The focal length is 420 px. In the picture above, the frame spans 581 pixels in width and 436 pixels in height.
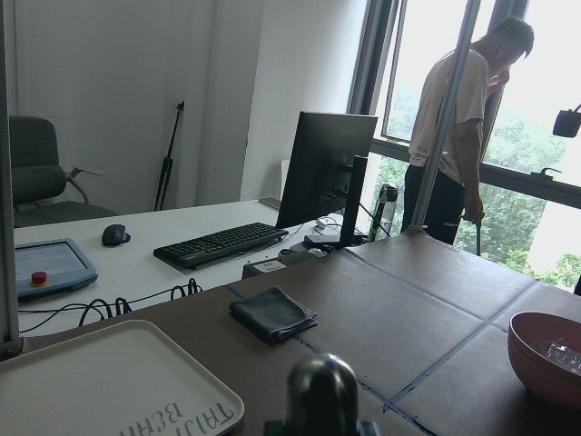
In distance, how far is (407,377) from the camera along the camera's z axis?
2.216 feet

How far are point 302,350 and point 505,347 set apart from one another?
40.7 cm

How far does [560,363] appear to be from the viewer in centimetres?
68.1

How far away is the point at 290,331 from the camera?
0.728 meters

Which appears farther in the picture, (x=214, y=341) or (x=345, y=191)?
(x=345, y=191)

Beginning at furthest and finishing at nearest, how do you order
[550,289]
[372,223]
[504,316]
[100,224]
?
1. [372,223]
2. [100,224]
3. [550,289]
4. [504,316]

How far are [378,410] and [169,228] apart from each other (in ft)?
3.237

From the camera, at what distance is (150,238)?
4.230 feet

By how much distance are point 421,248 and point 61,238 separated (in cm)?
104.4

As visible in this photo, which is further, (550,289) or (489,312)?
(550,289)

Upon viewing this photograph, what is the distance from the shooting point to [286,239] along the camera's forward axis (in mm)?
1436

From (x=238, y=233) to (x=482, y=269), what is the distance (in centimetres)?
73.9

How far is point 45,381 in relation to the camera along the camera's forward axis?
0.545 m

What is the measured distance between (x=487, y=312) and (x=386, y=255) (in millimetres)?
309

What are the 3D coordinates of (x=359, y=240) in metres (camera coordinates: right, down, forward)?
(0.228, 0.066, 1.417)

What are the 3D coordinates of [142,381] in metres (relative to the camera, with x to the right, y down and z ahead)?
(-0.201, 0.219, 0.572)

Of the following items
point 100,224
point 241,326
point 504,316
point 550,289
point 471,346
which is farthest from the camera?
point 100,224

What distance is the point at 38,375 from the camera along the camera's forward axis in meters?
0.553

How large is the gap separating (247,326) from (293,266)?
0.292m

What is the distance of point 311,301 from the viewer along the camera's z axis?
33.93 inches

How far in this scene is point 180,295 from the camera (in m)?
0.947

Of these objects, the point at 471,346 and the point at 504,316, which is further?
the point at 504,316

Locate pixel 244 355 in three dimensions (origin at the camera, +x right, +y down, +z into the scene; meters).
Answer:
(-0.073, 0.212, 0.663)
